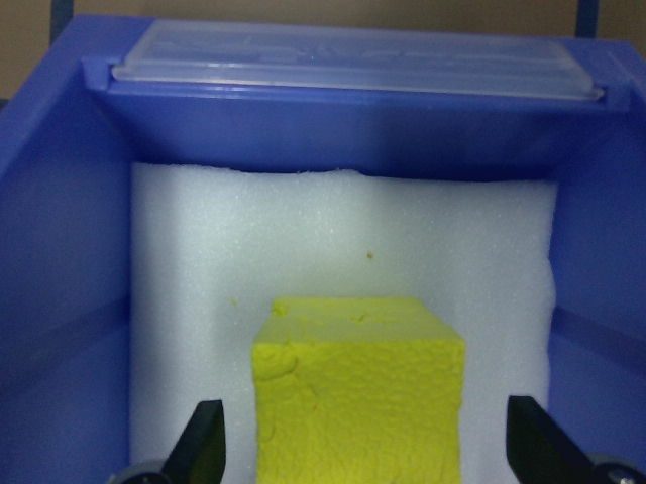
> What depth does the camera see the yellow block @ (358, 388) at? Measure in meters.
approx. 0.127 m
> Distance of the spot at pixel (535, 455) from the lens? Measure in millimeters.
approx. 121 mm
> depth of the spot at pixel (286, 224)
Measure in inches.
approx. 7.3 in
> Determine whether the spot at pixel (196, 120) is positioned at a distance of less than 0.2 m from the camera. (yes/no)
yes
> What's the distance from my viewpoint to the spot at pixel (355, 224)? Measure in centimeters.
approx. 18.6 cm
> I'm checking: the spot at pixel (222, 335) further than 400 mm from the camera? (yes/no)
no
